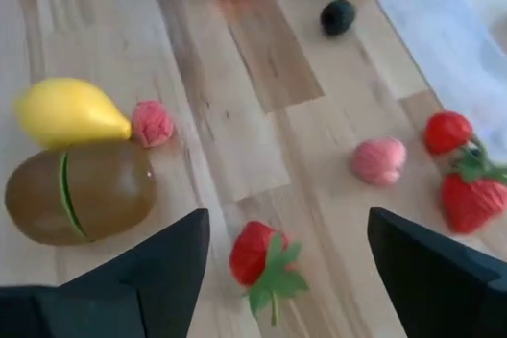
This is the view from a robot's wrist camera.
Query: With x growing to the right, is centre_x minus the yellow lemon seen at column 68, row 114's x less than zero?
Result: no
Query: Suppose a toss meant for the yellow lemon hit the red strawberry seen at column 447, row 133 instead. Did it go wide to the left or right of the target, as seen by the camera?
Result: right
